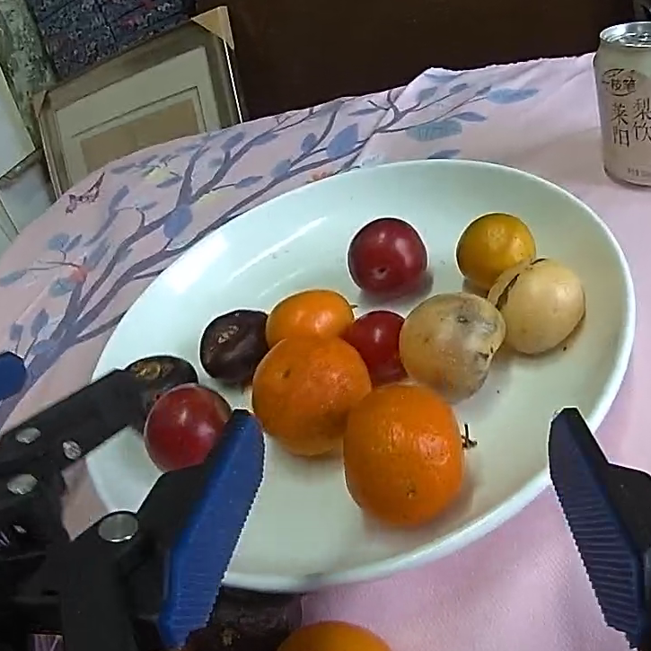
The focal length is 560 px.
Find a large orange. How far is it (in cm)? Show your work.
Pixel: (402, 454)
Edges: (342, 455), (465, 455)
Apparent span = 465 - 342 = 123 px
Physical span ~ 3.8 cm
Distance from the camera = focal length * physical span / apparent span = 560 * 3.8 / 123 = 17.3 cm
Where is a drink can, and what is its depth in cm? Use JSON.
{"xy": [643, 104], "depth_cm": 28.1}
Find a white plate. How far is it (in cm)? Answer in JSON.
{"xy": [575, 241], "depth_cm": 25.1}
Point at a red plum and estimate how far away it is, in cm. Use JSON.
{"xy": [186, 428], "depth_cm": 19.8}
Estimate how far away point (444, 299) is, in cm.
21.1
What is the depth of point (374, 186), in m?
0.339
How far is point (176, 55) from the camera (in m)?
1.095
